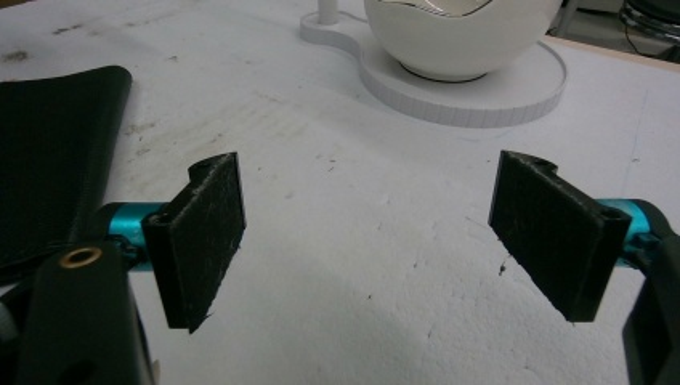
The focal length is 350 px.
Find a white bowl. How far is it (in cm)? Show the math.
Position in the image: (454, 39)
Endpoints: (379, 40), (536, 40)
Apparent span = 536 - 379 = 157 px
Real span: about 10.4 cm
Distance from the camera = focal length * real span / apparent span = 350 * 10.4 / 157 = 23.2 cm
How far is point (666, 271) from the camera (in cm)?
6.4
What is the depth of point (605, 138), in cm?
23.3
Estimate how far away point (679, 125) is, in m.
0.241
